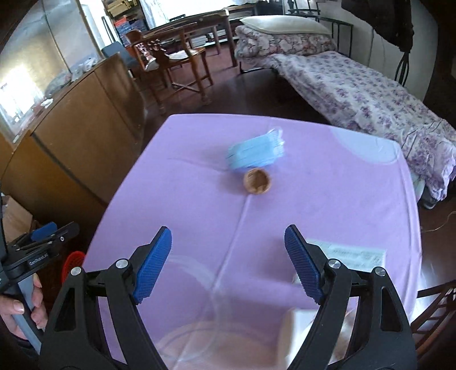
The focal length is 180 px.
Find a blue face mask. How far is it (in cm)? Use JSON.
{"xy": [262, 150], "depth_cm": 20.8}
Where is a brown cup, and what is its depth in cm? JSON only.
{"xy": [257, 180], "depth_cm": 20.7}
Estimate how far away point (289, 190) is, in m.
0.205
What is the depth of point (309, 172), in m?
0.213
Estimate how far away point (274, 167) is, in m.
0.228
